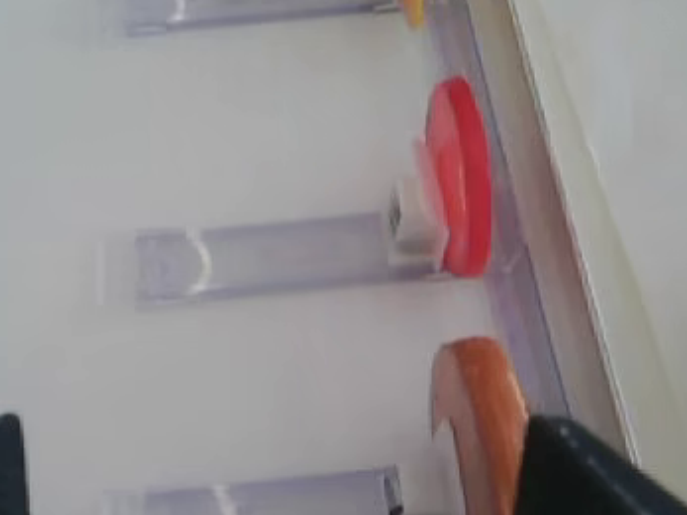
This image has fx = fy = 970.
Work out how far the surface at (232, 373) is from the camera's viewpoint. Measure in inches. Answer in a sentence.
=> Looking through the camera, the surface at (232, 373) is about 15.7 in away.
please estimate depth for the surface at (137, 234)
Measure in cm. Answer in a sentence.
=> The surface at (137, 234) appears at a camera distance of 42.3 cm.
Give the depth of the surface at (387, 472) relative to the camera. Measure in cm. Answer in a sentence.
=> The camera sees the surface at (387, 472) at a depth of 38.2 cm.
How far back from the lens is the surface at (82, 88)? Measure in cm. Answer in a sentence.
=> The distance between the lens and the surface at (82, 88) is 45.6 cm.
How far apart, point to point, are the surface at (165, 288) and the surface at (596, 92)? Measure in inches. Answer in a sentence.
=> Going straight from the surface at (165, 288) to the surface at (596, 92) covers 8.8 in.
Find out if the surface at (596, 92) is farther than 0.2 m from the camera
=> Yep.
